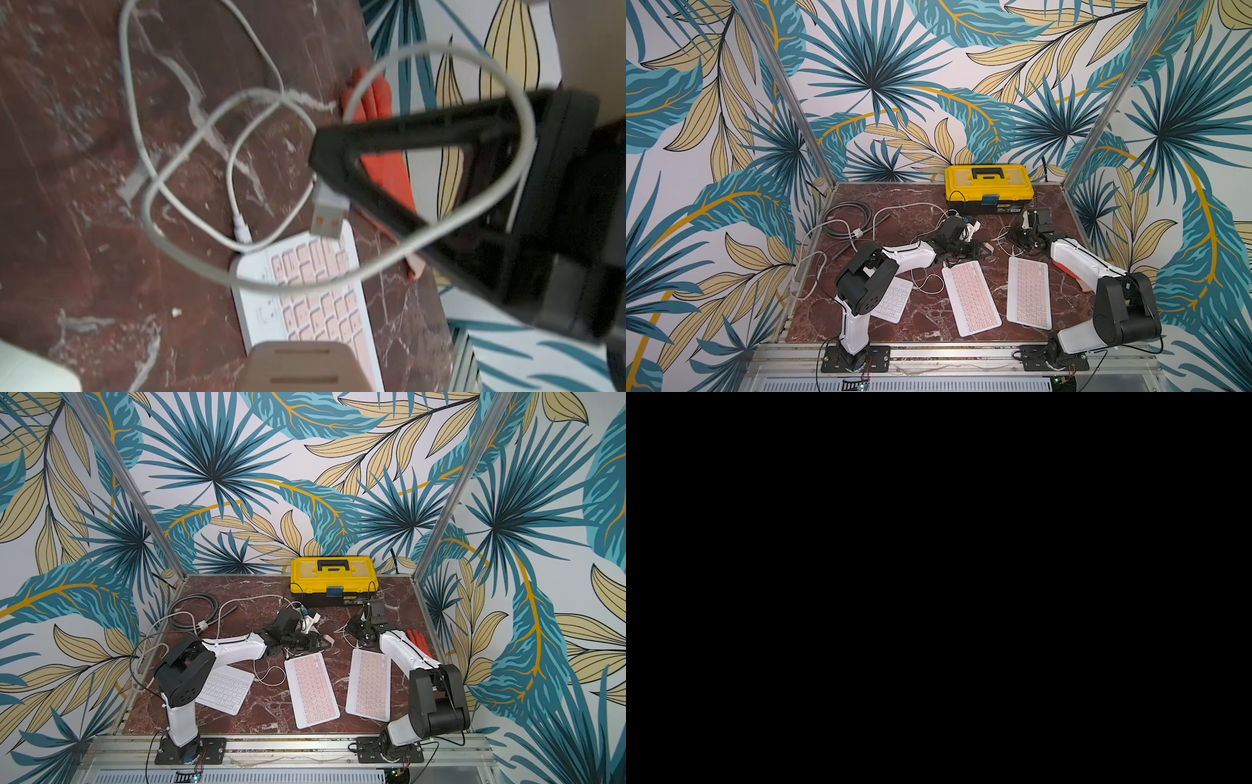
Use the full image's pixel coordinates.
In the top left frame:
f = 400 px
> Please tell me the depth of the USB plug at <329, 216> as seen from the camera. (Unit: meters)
0.156 meters
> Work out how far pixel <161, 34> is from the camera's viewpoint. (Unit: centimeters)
22.9 centimeters
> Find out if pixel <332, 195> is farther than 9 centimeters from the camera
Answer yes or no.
yes
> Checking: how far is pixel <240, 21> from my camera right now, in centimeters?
29.0 centimeters
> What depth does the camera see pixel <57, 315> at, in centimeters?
15.4 centimeters
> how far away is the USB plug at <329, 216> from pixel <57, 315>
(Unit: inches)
4.5 inches
